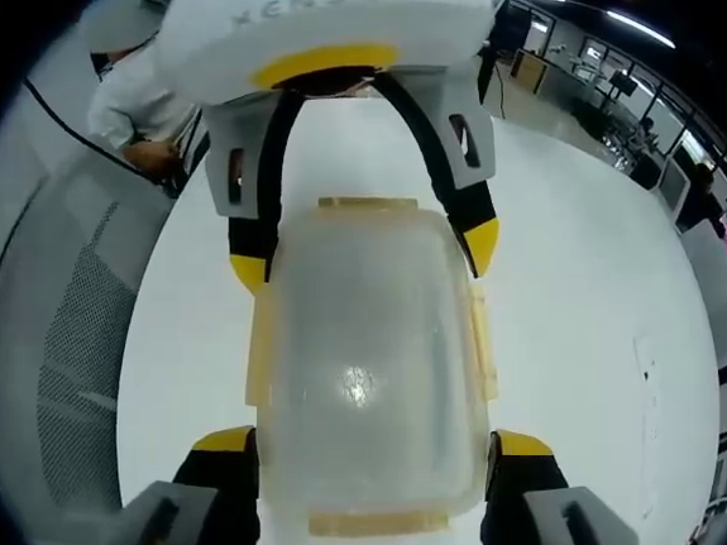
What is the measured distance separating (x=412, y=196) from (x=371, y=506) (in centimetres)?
27.5

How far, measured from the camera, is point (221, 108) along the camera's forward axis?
0.267ft

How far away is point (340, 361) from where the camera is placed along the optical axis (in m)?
0.16

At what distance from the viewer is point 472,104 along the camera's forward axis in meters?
0.09

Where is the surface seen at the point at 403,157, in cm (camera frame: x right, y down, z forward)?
(5.0, -14.7, 31.2)

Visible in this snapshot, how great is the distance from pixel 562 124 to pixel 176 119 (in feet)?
12.13

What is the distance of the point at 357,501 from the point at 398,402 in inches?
2.63

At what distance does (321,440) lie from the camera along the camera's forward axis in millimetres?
131

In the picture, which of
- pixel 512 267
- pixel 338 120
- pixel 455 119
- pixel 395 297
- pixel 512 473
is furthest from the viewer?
pixel 338 120

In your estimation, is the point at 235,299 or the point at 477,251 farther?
the point at 235,299

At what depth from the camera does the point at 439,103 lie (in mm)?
85

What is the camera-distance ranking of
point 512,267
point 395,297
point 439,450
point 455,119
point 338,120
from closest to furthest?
point 455,119, point 439,450, point 395,297, point 512,267, point 338,120

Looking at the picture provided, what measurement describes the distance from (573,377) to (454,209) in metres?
0.20

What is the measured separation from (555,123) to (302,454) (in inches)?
145.71

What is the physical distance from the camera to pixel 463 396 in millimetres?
144

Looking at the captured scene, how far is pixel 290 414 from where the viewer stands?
0.14 meters

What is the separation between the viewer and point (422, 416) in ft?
0.45

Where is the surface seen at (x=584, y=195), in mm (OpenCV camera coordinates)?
(369, -145, 321)

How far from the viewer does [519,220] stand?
267 mm

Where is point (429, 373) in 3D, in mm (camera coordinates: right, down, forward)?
(41, 62, 152)

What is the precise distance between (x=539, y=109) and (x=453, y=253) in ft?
12.18

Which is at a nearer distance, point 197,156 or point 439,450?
point 439,450
